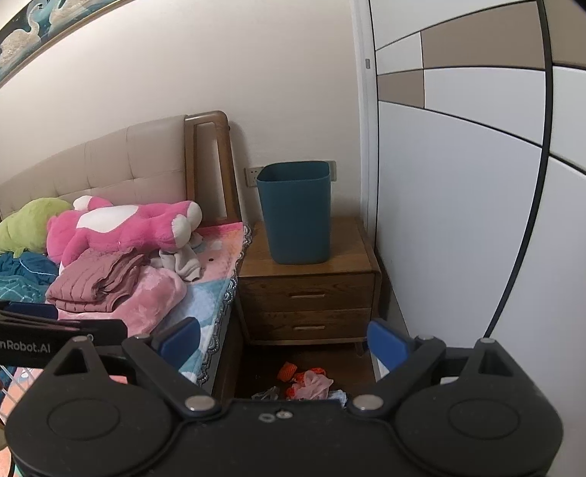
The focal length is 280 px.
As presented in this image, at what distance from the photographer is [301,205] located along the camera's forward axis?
77.2 centimetres

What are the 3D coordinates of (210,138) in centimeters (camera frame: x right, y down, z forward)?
(-30.1, -37.0, 95.9)

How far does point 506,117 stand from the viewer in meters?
0.262

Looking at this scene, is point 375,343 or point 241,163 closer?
point 375,343

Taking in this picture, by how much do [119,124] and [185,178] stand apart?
0.409 meters

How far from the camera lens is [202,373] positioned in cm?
55.2

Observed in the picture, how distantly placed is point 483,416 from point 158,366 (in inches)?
3.32

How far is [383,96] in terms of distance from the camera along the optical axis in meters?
0.808

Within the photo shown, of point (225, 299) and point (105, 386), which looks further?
point (225, 299)

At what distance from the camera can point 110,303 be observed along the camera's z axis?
540mm

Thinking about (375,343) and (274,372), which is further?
(274,372)

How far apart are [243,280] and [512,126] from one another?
799mm

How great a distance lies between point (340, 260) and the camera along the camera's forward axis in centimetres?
90.9

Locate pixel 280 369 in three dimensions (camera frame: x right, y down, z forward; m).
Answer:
(-0.048, 0.513, 1.024)

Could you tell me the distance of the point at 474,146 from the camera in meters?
0.364

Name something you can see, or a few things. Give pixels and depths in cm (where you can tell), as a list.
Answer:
- trash (306, 381): 91.0 cm
- green plush (27, 225)

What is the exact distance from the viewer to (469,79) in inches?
12.69

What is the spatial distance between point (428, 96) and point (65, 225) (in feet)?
3.790
